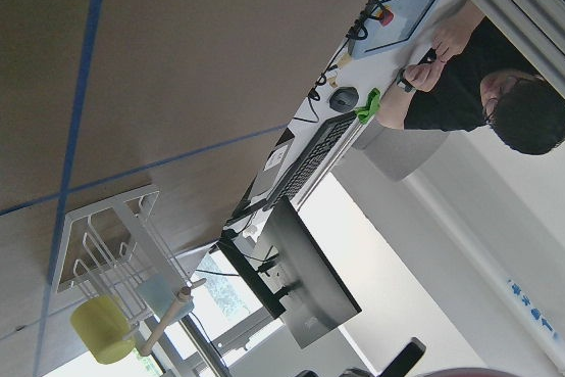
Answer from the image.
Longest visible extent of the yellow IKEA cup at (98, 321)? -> 0.100 m
